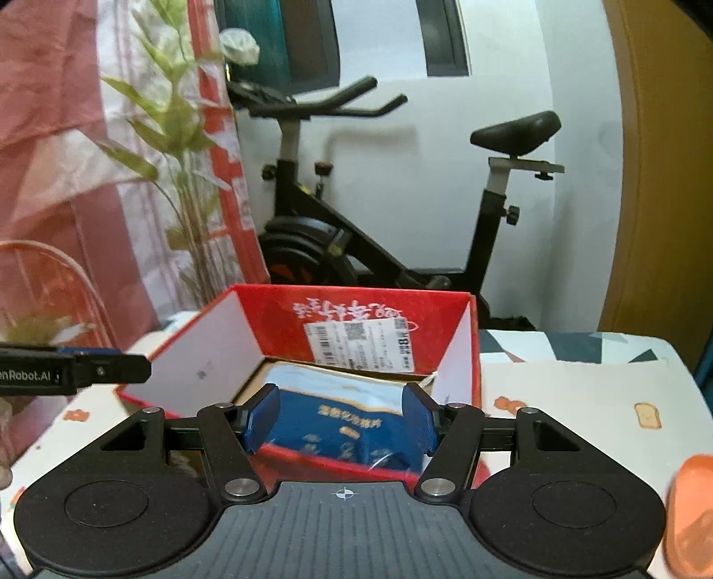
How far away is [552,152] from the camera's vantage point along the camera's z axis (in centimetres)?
81.9

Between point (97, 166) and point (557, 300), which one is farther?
point (557, 300)

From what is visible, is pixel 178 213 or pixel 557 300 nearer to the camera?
pixel 178 213

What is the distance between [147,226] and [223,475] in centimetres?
65.0

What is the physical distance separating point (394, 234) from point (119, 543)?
1176mm

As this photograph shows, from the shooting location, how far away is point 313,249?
3.134 ft

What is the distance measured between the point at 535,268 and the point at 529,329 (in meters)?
0.220

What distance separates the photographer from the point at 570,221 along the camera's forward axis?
76.3 cm

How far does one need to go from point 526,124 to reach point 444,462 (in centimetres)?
76.4

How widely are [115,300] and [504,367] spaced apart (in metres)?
0.650

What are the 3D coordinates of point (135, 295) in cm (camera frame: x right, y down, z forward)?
(-40.3, -2.8, 55.8)

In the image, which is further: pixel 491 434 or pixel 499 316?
pixel 499 316

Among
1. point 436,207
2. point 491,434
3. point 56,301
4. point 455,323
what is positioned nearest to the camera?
point 491,434

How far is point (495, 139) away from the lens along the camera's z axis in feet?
2.116

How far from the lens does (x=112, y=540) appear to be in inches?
1.44

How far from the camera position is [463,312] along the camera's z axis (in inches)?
13.20

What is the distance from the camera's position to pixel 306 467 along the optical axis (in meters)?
0.181

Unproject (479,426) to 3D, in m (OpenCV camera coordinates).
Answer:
(0.040, 0.034, 0.086)

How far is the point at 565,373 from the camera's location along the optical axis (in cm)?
35.9

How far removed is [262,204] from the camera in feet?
3.442

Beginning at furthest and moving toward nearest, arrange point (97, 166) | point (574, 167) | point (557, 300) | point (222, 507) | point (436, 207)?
point (436, 207) > point (557, 300) > point (574, 167) > point (97, 166) > point (222, 507)

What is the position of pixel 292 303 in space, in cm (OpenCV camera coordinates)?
(-6.0, -0.7, 40.1)

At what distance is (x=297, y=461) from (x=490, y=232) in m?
0.776
